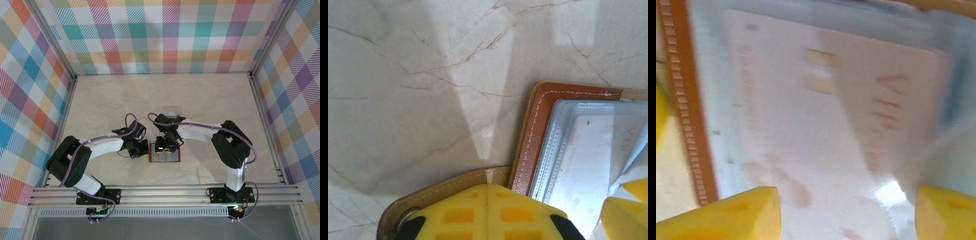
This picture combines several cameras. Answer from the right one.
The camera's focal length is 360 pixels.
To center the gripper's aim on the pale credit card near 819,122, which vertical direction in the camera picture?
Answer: Up
